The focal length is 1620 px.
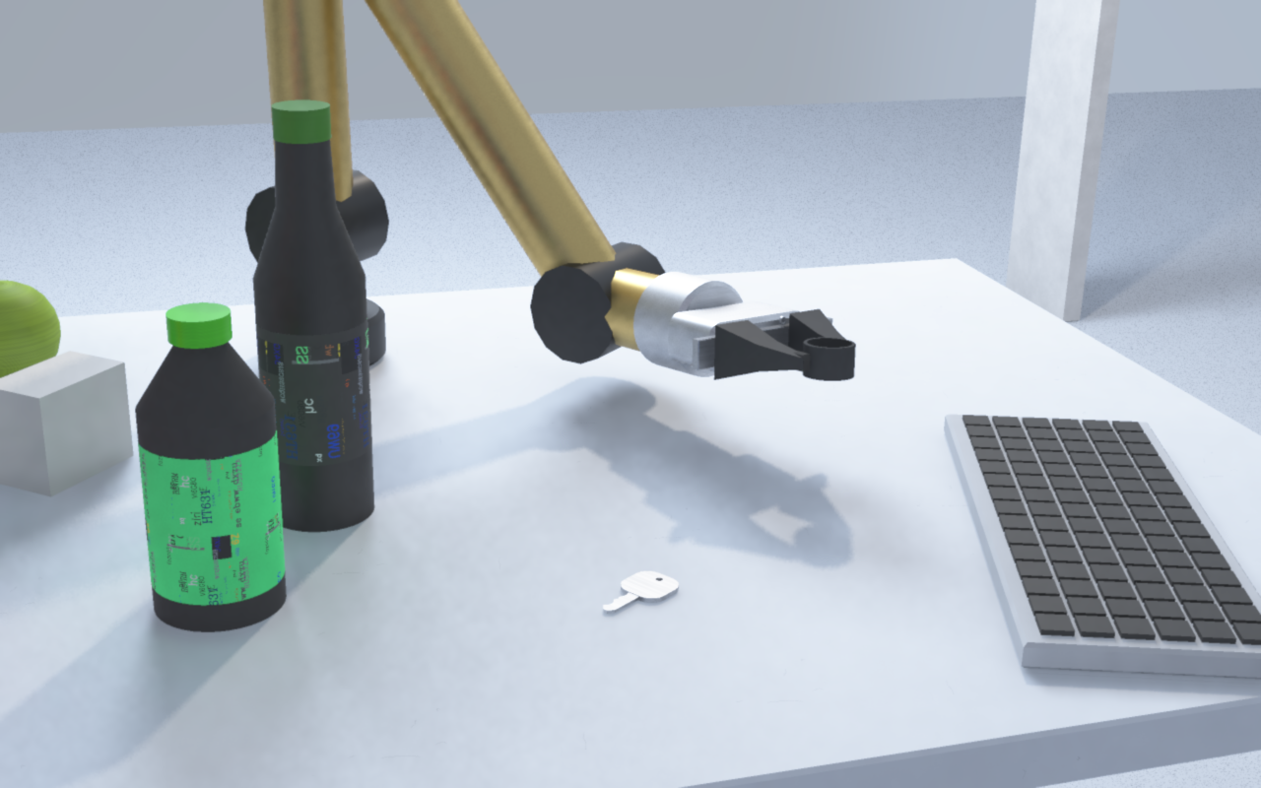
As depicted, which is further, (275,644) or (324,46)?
(324,46)

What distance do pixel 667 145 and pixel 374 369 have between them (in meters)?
3.990

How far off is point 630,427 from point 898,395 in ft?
0.648

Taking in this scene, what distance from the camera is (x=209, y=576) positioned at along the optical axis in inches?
30.58

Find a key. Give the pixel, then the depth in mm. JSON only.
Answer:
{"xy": [643, 590], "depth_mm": 831}

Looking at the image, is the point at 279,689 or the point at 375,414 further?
the point at 375,414

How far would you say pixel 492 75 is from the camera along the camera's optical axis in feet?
3.465

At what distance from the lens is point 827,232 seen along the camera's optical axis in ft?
13.442

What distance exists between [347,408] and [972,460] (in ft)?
1.227

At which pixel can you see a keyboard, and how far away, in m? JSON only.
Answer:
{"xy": [1103, 550], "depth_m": 0.855}

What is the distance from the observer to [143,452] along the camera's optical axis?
0.767 m

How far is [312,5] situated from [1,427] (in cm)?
33.8

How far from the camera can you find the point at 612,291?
41.69 inches

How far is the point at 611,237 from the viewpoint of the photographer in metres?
4.010

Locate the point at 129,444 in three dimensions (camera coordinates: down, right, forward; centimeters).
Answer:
(3.1, -30.5, 98.3)

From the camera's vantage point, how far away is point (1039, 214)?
11.464 ft

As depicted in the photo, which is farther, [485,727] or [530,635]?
[530,635]

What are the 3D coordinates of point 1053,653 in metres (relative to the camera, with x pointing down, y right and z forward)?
(0.123, 0.201, 0.766)

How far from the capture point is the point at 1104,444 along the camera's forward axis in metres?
0.993
